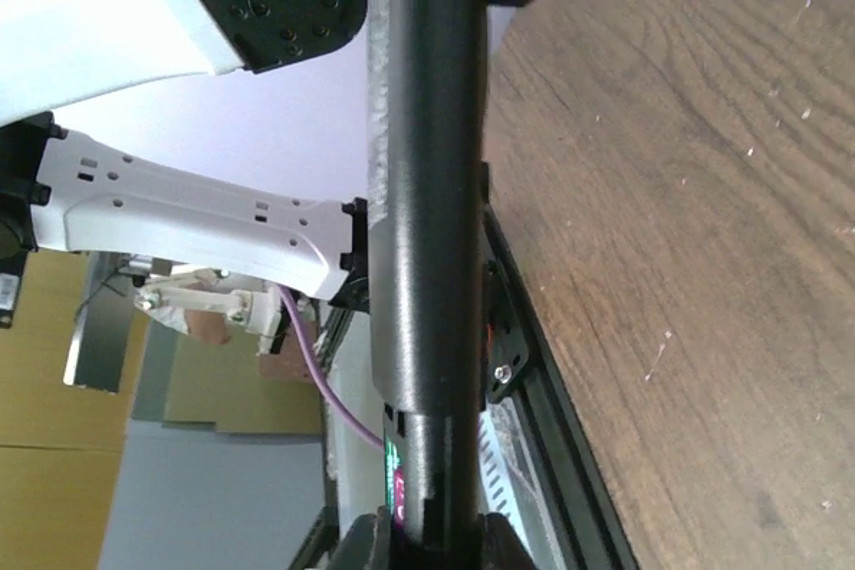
**Picture a shutter sliding up over the image from the bottom. Which gets covered first: the purple-pink battery near (398,481) or the remote near (427,216)?**
The purple-pink battery.

**If this image loads line by line from the bottom up, which of the purple-pink battery near (398,481) or the remote near (427,216) appears on screen first?**
The purple-pink battery.

